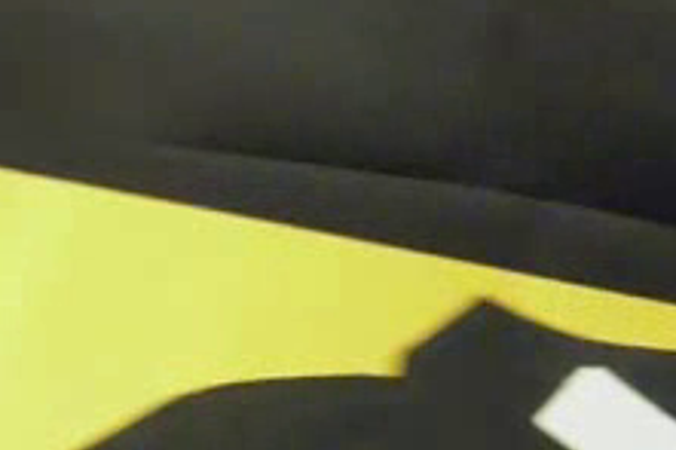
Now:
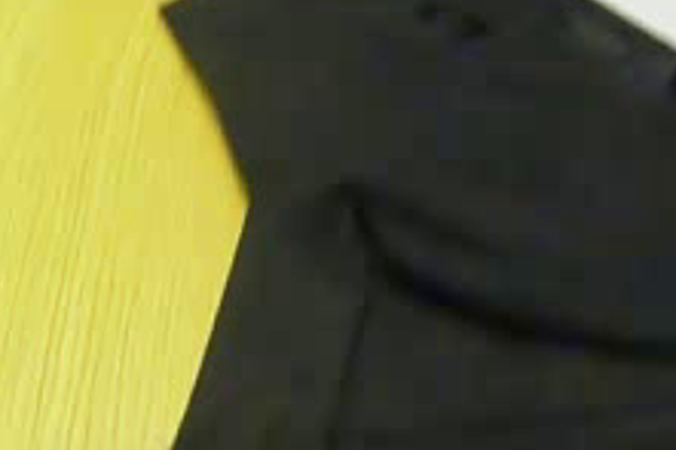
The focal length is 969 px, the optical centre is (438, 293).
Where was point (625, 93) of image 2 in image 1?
out of view
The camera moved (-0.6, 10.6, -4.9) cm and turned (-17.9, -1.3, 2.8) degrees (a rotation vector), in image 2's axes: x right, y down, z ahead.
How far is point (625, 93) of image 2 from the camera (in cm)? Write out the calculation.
Match in image 1: out of view, so can't triangulate
Depth ≈ 39.0 cm
